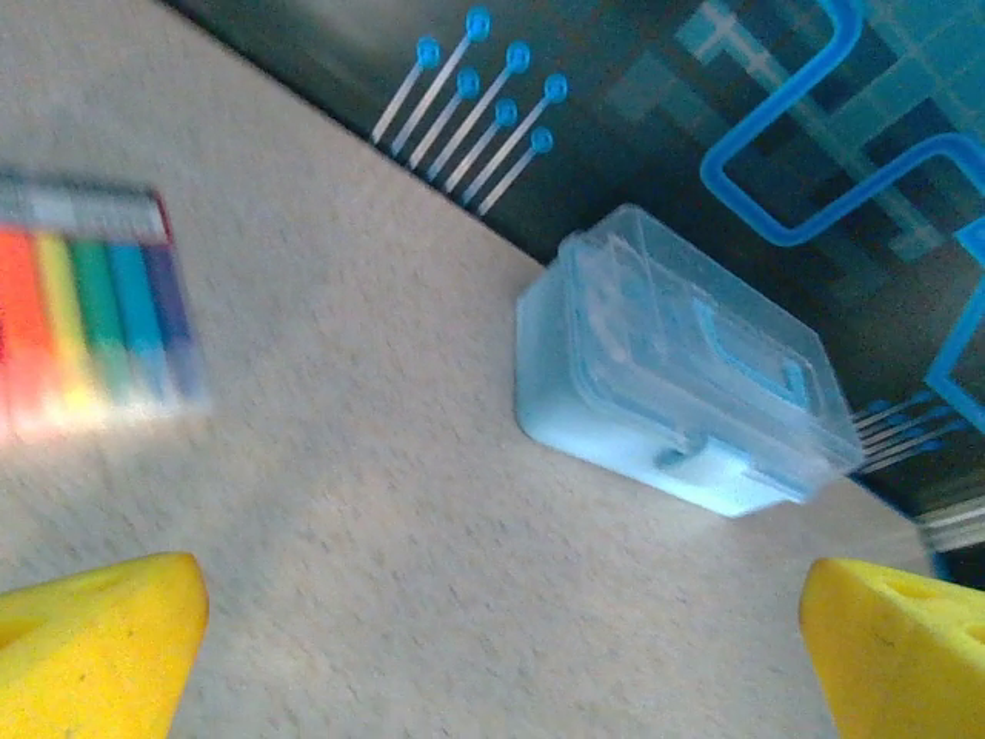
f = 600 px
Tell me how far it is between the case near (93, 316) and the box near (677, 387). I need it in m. 0.327 m
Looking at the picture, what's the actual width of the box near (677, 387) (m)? 0.183 m
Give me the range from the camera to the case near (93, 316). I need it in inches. 10.8 in
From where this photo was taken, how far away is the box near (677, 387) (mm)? 387 mm
